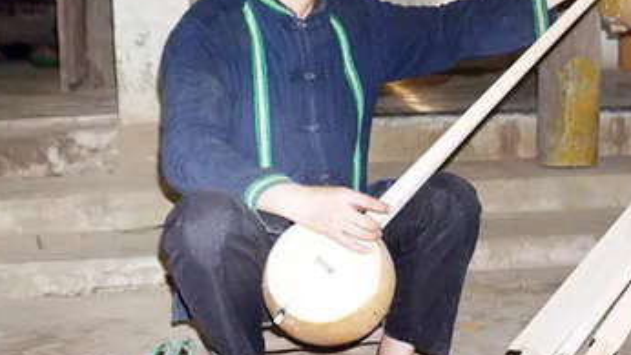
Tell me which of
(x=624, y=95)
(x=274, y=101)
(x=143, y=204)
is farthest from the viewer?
(x=624, y=95)

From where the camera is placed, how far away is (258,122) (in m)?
2.55

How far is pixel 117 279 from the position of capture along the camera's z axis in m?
4.02

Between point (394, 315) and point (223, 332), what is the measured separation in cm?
49

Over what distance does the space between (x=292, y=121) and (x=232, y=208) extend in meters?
0.30

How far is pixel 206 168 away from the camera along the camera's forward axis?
230 centimetres

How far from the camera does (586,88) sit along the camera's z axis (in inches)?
174

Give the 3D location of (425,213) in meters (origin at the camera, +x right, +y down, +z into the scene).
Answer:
(0.27, 0.09, 2.58)

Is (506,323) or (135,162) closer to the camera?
(506,323)

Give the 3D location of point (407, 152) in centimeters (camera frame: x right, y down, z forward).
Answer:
(43, -12, 492)

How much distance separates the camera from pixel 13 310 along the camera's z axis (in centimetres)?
381

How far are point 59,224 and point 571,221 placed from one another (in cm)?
210

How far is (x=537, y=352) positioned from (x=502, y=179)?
2.30 meters

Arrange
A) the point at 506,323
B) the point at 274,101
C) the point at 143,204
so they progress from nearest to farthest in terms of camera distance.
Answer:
the point at 274,101, the point at 506,323, the point at 143,204

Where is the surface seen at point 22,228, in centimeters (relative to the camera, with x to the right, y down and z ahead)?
(-117, 20, 436)

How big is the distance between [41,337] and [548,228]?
6.49 feet

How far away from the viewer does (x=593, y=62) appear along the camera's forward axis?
4.43 m

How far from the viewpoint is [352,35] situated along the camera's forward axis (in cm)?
268

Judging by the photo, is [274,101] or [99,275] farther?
[99,275]

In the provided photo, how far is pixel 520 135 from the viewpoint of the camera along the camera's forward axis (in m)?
4.96

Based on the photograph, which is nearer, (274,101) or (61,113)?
(274,101)

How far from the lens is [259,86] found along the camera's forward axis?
2548 mm

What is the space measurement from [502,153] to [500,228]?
2.66ft
